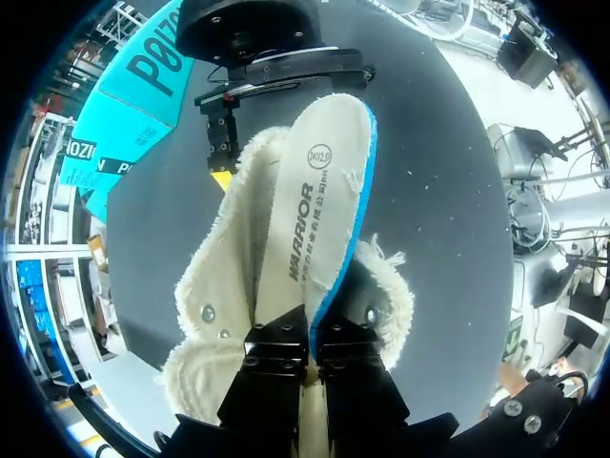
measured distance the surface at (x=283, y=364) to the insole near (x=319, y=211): 66 millimetres
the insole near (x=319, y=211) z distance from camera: 89 millimetres
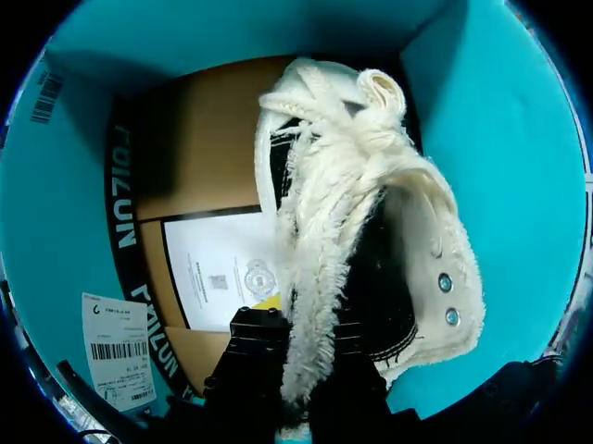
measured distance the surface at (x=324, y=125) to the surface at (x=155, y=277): 197 millimetres
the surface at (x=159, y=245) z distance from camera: 149 millimetres
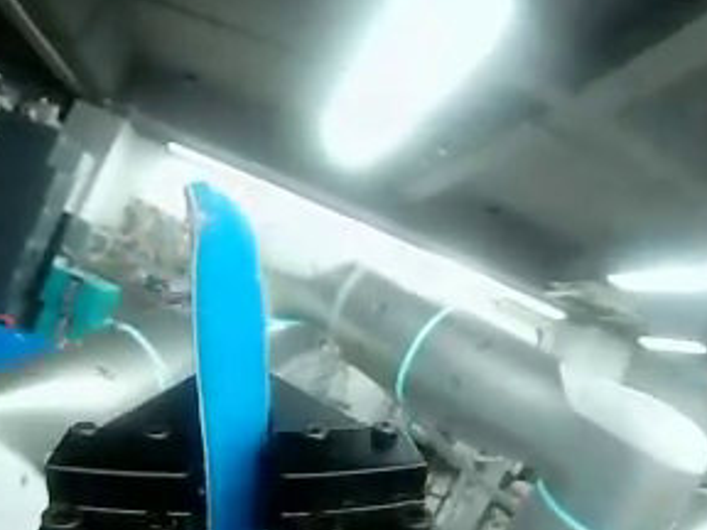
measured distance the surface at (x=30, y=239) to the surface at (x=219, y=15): 2865 millimetres
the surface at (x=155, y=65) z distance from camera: 5003 millimetres
